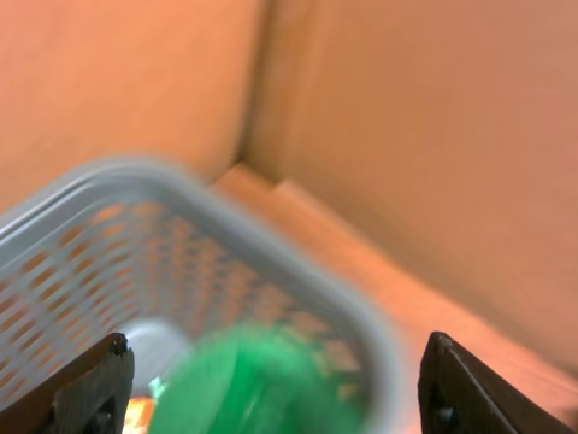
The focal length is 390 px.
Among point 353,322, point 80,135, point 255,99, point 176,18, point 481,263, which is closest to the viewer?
point 353,322

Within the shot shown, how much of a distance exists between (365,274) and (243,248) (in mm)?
376

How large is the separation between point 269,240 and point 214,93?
1.161 feet

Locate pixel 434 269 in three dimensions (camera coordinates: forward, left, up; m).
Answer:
(0.677, -0.241, -0.088)

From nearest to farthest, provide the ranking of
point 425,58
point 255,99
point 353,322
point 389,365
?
point 389,365 < point 353,322 < point 425,58 < point 255,99

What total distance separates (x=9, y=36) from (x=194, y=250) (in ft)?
0.73

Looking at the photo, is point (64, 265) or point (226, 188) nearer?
point (64, 265)

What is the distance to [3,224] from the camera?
26.5 cm

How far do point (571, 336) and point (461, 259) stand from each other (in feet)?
0.58

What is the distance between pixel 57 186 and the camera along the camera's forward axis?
0.29m

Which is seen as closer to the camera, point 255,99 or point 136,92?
point 136,92

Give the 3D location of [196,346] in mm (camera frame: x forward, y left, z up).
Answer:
(486, 117, -164)

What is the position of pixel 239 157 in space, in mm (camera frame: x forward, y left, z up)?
(809, 106, 124)

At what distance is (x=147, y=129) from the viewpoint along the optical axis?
485mm

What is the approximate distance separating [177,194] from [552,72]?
0.40 meters

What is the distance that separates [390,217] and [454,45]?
0.29 metres

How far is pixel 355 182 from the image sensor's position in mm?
675

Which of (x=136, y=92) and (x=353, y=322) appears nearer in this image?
(x=353, y=322)

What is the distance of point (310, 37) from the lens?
571 mm

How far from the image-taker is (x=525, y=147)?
482mm

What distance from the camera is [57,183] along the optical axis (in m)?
0.30

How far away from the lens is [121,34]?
1.190 feet

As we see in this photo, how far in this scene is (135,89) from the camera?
0.42m
